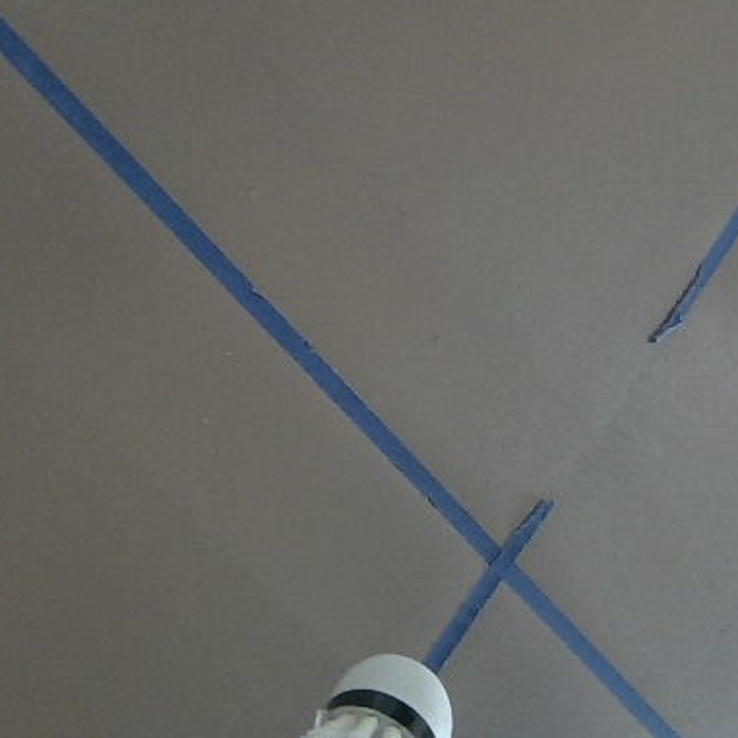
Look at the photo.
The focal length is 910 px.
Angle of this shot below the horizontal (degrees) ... 60
